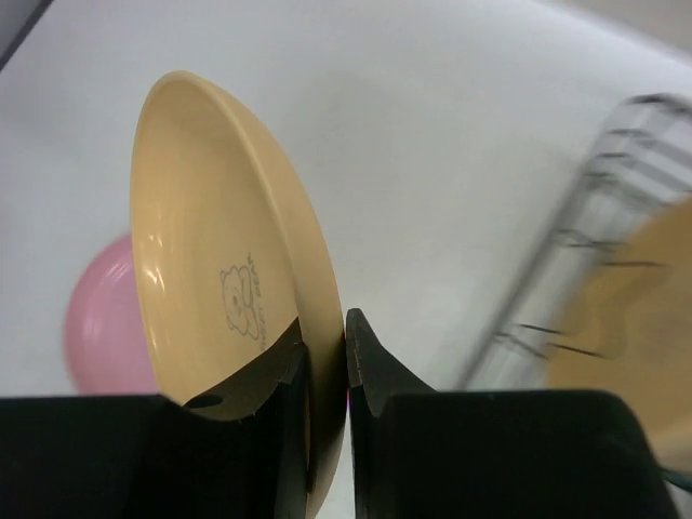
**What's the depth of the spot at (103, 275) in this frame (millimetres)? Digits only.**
420

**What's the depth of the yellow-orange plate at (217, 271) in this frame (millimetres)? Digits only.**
199

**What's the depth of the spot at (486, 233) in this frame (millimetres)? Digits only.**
413

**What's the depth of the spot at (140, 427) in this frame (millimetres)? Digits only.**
33

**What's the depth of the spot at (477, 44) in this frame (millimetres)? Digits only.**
450

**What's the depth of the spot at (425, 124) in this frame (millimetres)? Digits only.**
439

